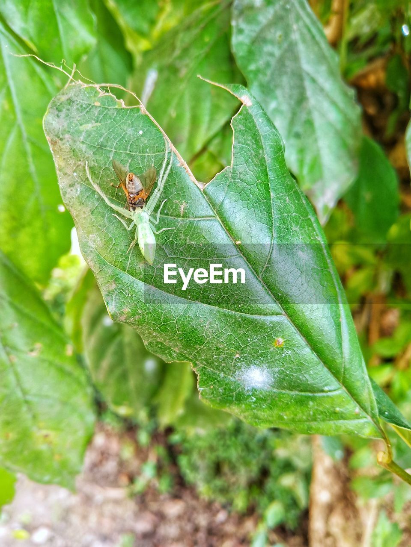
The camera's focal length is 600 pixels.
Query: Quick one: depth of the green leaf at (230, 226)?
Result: About 11cm
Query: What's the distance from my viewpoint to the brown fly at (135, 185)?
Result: About 11cm
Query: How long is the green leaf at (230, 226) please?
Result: About 8cm
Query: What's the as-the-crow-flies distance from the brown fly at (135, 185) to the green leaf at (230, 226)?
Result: About 2cm
